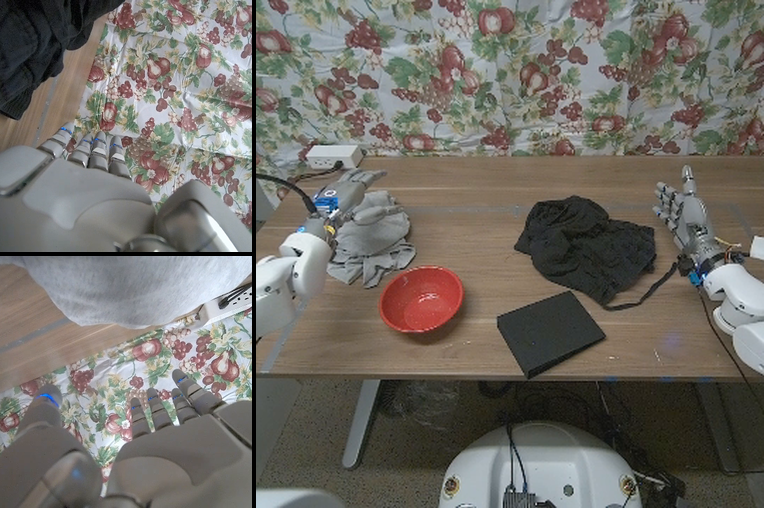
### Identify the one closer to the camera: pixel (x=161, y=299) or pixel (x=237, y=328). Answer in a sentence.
The nearer one is pixel (x=161, y=299).

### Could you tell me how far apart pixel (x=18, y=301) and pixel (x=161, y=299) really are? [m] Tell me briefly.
Around 0.169 m.

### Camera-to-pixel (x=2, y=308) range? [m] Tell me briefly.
Looks like 0.208 m.

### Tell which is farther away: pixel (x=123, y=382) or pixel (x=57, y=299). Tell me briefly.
Probably pixel (x=123, y=382).

